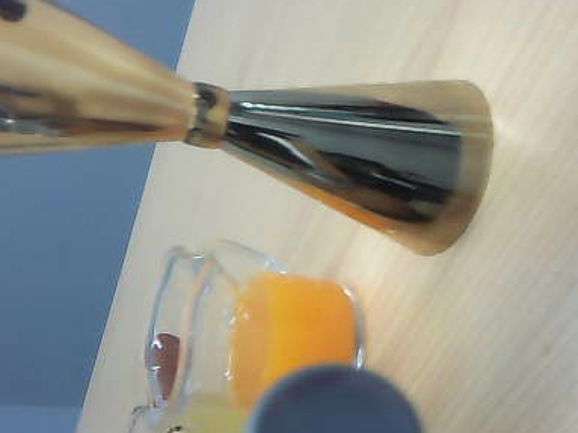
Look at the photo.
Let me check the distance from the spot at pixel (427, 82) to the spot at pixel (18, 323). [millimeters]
2502

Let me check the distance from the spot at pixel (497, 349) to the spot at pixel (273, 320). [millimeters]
80

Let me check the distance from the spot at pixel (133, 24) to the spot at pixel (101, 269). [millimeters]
948

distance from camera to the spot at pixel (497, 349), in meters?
0.165

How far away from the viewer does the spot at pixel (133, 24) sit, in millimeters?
1724

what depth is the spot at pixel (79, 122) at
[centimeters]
15.9

